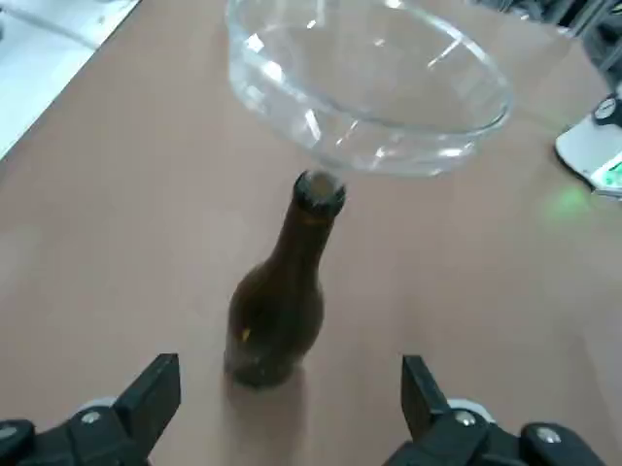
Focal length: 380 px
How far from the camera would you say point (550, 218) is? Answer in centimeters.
69 cm
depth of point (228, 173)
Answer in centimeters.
59 cm
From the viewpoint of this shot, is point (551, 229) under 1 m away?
Yes
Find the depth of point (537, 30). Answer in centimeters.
121 cm
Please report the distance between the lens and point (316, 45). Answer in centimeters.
19 cm
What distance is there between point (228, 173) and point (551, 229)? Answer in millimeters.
570 mm
